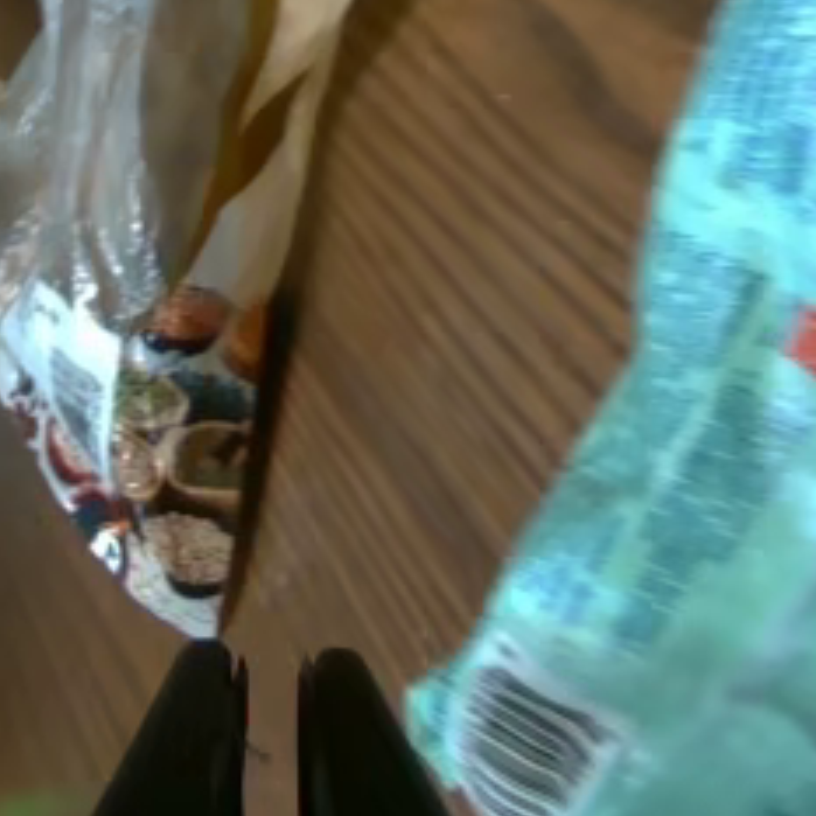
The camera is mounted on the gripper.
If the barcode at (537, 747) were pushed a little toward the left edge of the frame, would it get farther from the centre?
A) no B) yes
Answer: A
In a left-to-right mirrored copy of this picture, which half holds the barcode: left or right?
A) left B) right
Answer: A
